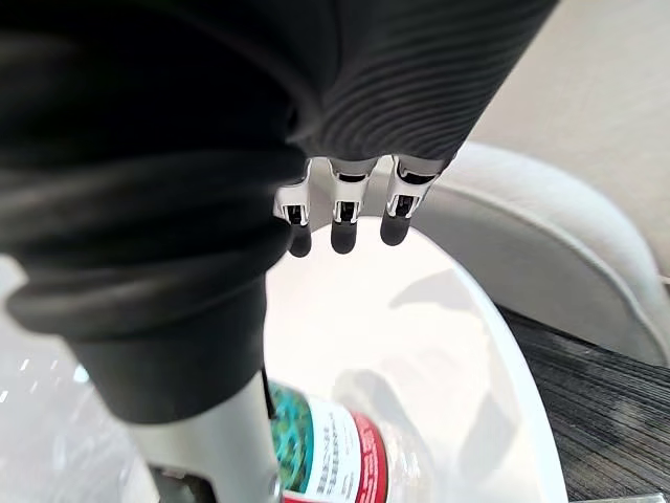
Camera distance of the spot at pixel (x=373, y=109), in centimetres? 6.7 centimetres
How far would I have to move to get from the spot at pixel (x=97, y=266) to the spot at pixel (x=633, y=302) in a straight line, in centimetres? 41.5 centimetres
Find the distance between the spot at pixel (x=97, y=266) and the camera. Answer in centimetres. 4.6 centimetres
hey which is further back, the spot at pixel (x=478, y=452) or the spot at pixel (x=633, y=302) the spot at pixel (x=633, y=302)
